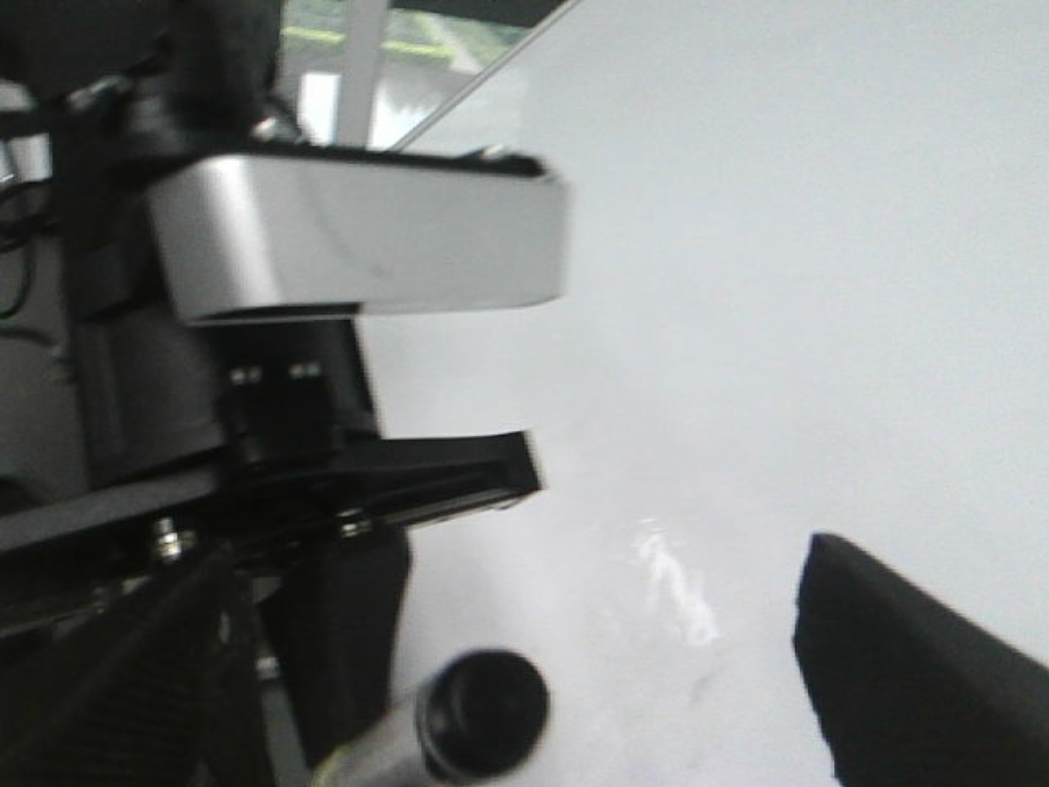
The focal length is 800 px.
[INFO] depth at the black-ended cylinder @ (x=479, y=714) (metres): 0.112
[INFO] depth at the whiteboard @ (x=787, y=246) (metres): 0.437
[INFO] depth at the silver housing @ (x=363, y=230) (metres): 0.125
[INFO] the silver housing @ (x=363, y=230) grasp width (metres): 0.025
